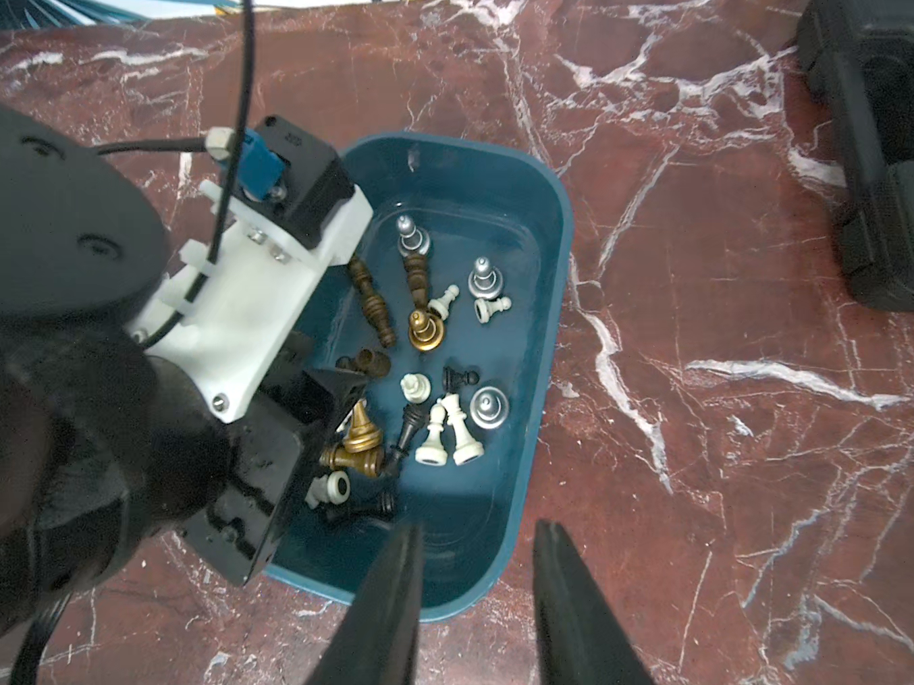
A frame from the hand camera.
Input: Quick one: fingertip distance to the glossy teal plastic tub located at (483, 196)?
Output: about 11 inches
